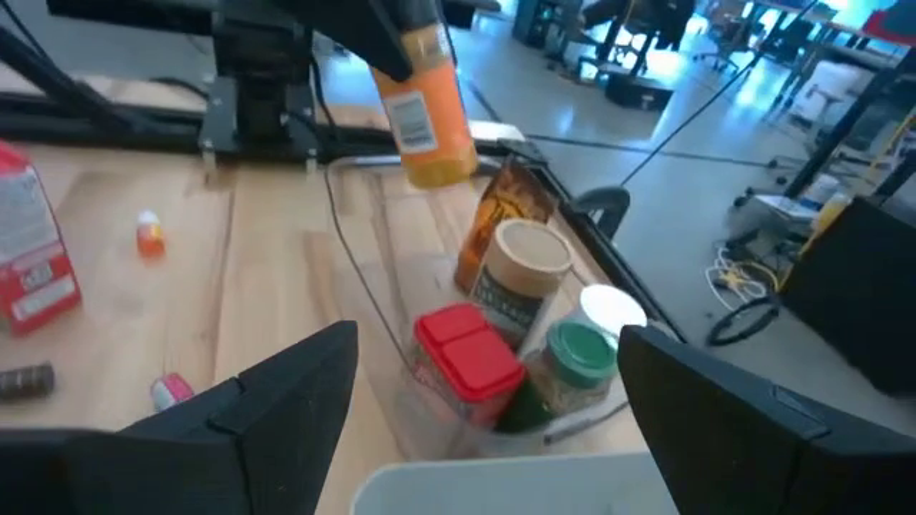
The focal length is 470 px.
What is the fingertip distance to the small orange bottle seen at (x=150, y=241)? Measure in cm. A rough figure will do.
37
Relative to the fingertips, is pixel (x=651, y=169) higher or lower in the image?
higher
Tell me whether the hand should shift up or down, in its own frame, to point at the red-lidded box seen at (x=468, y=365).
down
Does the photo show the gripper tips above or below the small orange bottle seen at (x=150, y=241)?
below
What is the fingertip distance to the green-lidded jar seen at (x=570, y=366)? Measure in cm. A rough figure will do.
16
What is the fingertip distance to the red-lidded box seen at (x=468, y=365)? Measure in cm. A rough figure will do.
16
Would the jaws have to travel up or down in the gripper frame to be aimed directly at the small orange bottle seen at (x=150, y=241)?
down
